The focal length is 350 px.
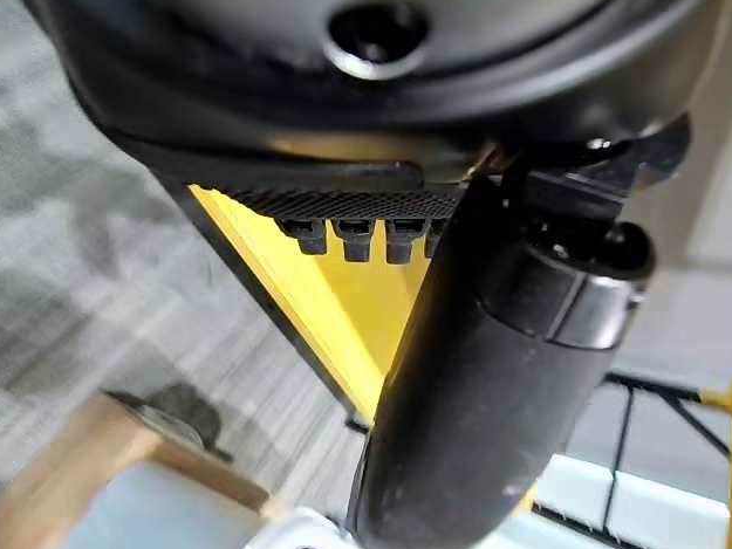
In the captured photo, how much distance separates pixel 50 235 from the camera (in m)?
0.563

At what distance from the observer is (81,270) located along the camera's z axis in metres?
0.600

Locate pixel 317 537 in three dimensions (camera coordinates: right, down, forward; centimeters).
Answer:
(-4.9, 26.8, 35.4)

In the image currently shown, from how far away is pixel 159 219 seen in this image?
0.687 m

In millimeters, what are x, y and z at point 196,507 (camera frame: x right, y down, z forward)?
(-182, 251, 381)

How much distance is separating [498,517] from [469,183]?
75mm

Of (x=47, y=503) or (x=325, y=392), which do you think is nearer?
(x=47, y=503)

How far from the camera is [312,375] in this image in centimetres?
113.5

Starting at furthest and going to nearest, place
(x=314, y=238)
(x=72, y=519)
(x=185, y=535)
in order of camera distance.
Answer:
(x=72, y=519) > (x=185, y=535) > (x=314, y=238)

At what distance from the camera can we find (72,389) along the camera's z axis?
1.994ft

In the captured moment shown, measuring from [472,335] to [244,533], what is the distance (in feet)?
1.305

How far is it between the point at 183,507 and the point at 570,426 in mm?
457

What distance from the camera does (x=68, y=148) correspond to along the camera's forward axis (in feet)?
1.860

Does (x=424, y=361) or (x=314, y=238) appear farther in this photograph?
(x=314, y=238)

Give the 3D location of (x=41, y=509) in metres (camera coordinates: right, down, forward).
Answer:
(-0.406, 0.295, 0.445)

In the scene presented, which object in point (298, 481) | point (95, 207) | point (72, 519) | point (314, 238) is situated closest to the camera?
point (314, 238)

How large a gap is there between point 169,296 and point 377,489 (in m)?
0.748

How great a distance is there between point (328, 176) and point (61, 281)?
2.298 ft

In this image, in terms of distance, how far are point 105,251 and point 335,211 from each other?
68.2 cm

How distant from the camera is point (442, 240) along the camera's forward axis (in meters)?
0.066

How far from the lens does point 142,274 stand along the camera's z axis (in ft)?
2.213

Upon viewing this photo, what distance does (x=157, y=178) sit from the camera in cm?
67.4

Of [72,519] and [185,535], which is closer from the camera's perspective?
[185,535]
